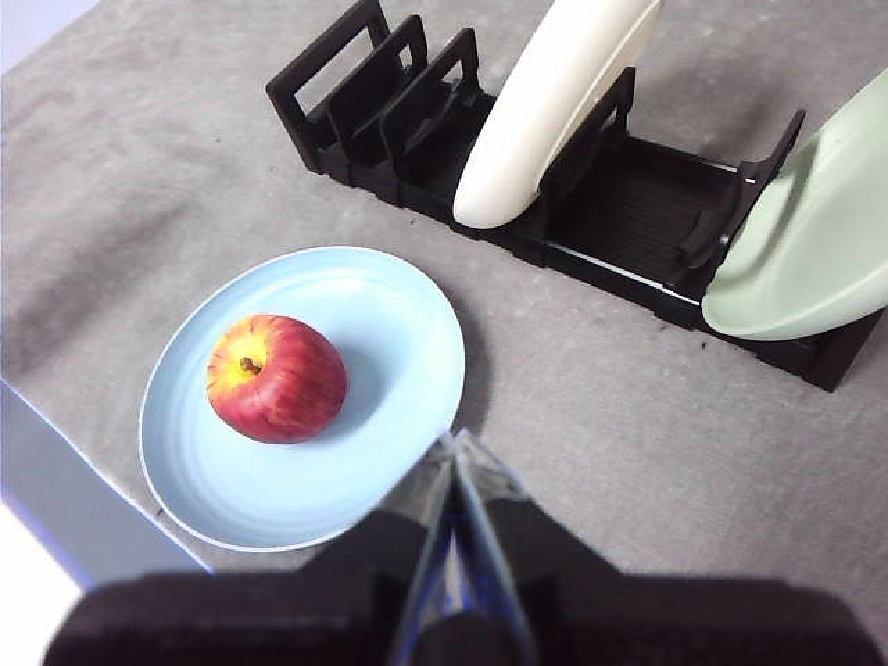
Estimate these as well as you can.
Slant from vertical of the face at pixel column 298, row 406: 24°
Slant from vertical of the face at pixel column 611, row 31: 4°
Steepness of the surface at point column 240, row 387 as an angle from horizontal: 13°
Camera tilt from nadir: 34°
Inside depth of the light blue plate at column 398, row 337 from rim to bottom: 2.1 cm
